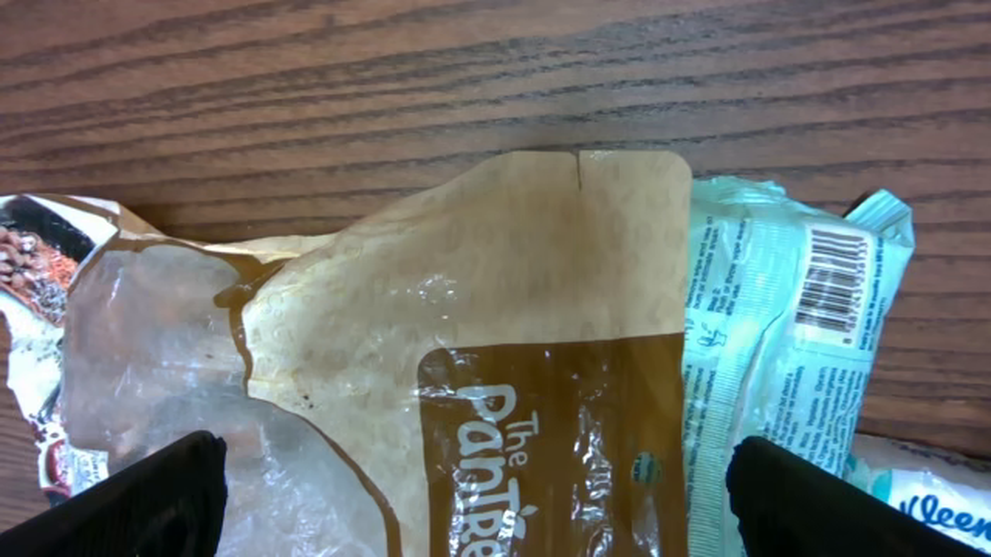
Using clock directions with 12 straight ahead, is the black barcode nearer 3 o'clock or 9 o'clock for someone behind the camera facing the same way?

3 o'clock

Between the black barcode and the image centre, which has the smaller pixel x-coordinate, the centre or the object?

the centre

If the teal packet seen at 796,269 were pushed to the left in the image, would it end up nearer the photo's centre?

yes

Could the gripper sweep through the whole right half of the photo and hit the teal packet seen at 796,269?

yes

